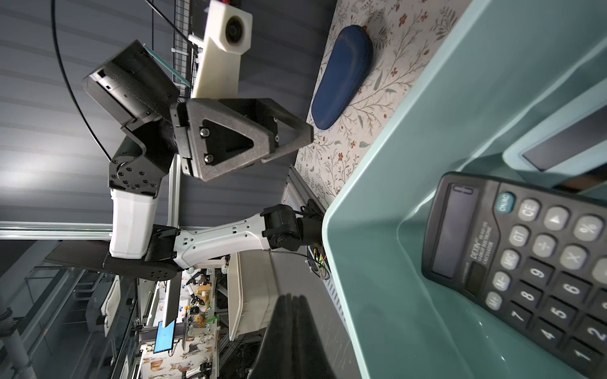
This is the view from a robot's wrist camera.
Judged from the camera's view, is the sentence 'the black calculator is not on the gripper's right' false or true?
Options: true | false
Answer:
false
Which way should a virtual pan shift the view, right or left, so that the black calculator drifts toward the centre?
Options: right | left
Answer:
right
